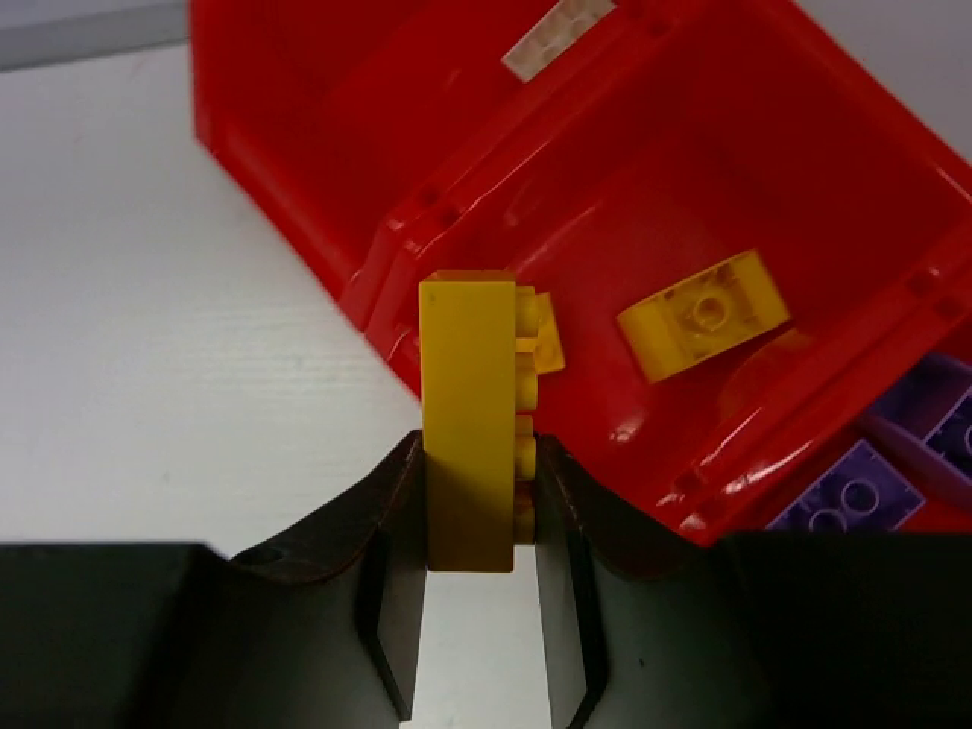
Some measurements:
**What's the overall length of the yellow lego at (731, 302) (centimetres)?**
5.8 centimetres.

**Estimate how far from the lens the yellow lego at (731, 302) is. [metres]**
0.228 metres.

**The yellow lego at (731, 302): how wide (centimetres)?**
3.1 centimetres.

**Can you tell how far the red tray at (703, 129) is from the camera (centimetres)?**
25.0 centimetres.

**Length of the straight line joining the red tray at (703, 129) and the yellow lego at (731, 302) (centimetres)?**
7.8 centimetres.

